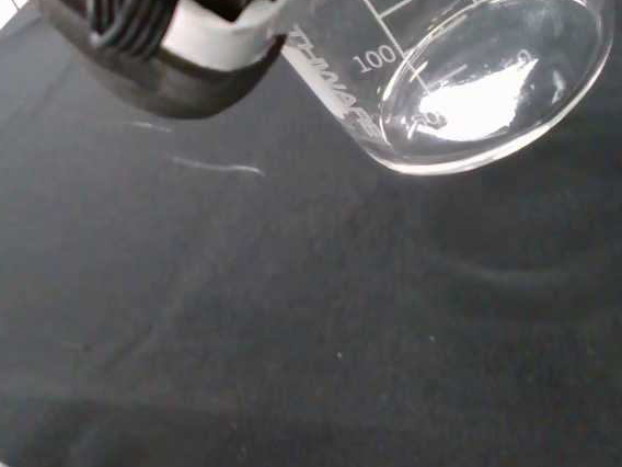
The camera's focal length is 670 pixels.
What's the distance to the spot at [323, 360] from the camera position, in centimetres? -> About 16.4cm.
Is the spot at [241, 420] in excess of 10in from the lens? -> No
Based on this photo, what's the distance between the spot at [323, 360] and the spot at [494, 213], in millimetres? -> The distance is about 55mm.
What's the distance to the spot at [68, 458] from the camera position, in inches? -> I'd estimate 7.5in.
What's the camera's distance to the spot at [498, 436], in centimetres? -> About 12.9cm from the camera.
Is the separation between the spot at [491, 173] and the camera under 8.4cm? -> No
